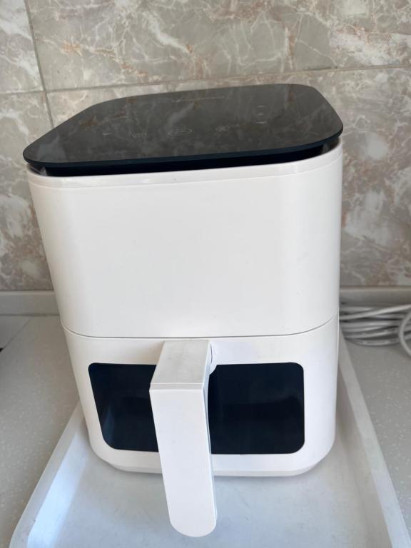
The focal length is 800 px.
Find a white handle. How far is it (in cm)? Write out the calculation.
Pixel: (184, 434)
Edge pixels: (178, 340), (191, 536)
Size in pixels = sqrt((191 - 178)^2 + (536 - 340)^2) = 196 px
True size: about 14.2 cm
Distance from the camera = focal length * true size / size in pixels = 800 * 14.2 / 196 = 58.0 cm
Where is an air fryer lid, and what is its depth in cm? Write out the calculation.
Pixel: (190, 131)
Edge pixels: (26, 148), (336, 114)
Size in pixels = sqrt((336 - 26)^2 + (148 - 114)^2) = 312 px
True size: about 23.9 cm
Distance from the camera = focal length * true size / size in pixels = 800 * 23.9 / 312 = 61.3 cm
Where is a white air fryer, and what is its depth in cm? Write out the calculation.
Pixel: (199, 280)
Edge pixels: (185, 91), (213, 526)
Size in pixels = sqrt((213 - 185)^2 + (526 - 91)^2) = 436 px
True size: about 32.5 cm
Distance from the camera = focal length * true size / size in pixels = 800 * 32.5 / 436 = 59.6 cm
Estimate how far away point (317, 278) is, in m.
0.595
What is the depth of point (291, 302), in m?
0.594
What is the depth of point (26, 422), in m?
0.796
